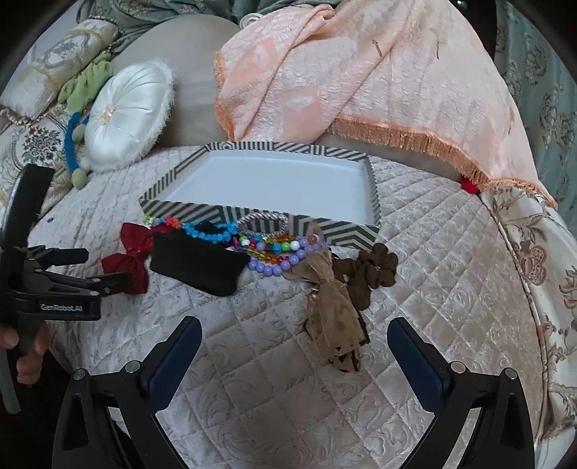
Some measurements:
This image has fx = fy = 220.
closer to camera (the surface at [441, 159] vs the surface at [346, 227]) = The surface at [346, 227].
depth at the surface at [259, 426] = 123 millimeters.
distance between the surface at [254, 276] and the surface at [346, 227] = 106 millimeters.
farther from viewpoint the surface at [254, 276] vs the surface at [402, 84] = The surface at [402, 84].
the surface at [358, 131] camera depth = 423 millimeters.
